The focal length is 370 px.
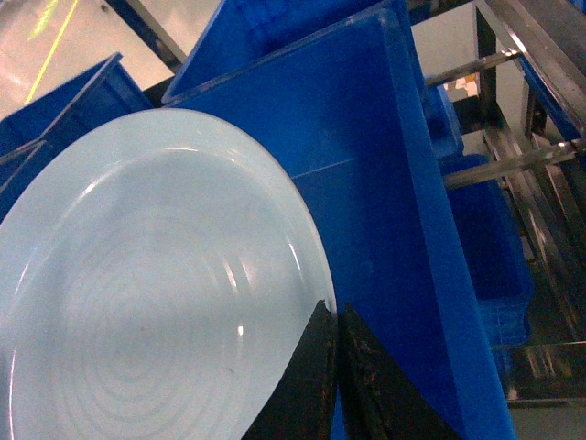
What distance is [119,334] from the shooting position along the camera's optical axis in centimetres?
14.8

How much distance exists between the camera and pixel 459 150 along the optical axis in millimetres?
789

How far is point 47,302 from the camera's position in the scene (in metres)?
0.17

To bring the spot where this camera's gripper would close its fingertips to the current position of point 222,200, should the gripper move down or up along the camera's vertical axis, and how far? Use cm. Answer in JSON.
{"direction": "up", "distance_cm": 3.3}

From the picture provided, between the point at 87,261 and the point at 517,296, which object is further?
the point at 517,296

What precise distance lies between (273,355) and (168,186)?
82 millimetres

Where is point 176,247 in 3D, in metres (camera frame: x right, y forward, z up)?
(-0.050, 0.148, -0.008)

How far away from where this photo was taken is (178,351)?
13.3 cm

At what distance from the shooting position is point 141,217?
0.16 m

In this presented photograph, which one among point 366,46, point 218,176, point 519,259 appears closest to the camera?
point 218,176

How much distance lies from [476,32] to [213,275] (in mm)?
900

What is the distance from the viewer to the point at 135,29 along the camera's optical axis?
0.77 meters

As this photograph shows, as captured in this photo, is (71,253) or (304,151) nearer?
(71,253)

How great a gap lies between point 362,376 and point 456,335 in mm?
85

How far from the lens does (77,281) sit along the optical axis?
165 mm

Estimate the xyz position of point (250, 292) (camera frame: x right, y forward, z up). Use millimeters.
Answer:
(-17, 128, -23)

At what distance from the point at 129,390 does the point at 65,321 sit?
0.05 metres

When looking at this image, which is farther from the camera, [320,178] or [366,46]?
[320,178]

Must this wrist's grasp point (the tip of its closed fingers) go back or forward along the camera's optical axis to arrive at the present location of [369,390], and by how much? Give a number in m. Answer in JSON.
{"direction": "back", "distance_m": 0.033}

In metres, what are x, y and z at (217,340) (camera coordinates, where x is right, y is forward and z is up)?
(-0.029, 0.129, -0.040)

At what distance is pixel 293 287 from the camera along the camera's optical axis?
118mm

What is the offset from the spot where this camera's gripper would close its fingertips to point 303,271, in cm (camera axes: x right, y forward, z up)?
(-0.8, 1.5, 0.9)

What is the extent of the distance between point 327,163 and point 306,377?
1.426ft

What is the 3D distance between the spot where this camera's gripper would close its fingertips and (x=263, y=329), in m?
0.03

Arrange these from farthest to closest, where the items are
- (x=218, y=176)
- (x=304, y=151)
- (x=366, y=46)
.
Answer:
(x=304, y=151), (x=366, y=46), (x=218, y=176)

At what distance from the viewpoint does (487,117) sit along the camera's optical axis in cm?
97.4

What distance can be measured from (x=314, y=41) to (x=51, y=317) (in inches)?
13.03
